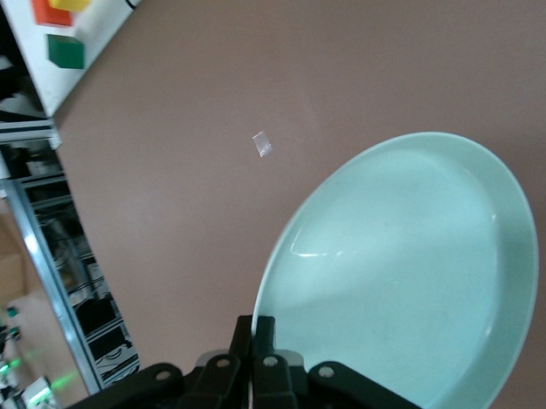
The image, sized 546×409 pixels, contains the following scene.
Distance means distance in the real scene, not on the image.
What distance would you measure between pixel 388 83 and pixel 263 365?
0.302 meters

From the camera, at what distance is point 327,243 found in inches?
6.13

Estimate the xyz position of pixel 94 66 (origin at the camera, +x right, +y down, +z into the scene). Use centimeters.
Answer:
(-34.3, -26.5, 65.2)

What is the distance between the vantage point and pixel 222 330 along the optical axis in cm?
62.8

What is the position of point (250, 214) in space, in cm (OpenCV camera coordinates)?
(-3.3, 1.4, 49.9)

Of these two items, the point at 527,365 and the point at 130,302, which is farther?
the point at 130,302

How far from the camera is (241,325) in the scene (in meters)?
0.149

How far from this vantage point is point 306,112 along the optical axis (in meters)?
0.396

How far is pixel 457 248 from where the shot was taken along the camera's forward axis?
184mm

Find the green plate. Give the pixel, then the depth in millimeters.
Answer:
[406, 273], 175 millimeters

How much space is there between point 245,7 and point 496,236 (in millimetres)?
373

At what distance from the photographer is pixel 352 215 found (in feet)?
0.516

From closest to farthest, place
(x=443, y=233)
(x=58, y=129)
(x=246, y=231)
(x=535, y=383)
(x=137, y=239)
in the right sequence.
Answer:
(x=443, y=233) < (x=535, y=383) < (x=246, y=231) < (x=137, y=239) < (x=58, y=129)

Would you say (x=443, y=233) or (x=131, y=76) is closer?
(x=443, y=233)

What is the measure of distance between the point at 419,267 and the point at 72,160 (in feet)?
2.900

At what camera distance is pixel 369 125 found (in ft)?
1.163

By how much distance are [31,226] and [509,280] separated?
163.9cm

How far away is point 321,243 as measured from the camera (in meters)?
0.155
